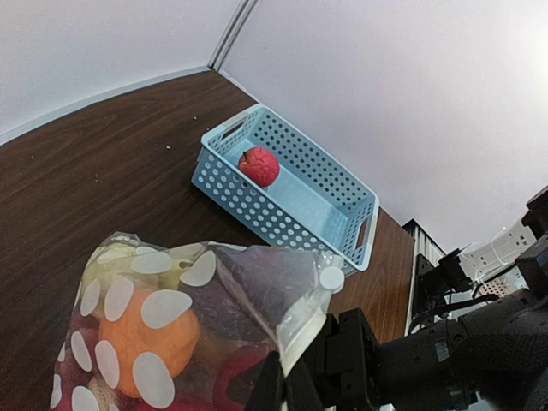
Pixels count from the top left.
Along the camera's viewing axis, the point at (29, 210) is 0.258 metres out.
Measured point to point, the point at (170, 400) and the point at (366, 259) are 0.347 metres apart.
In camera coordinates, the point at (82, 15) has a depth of 0.282 metres.
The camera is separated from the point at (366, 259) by 0.406 metres.
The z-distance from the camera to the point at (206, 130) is 0.518 metres.
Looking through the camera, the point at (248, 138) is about 0.560 metres away.
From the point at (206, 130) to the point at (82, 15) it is 0.308 metres.
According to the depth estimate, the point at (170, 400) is 0.107 metres from the camera.
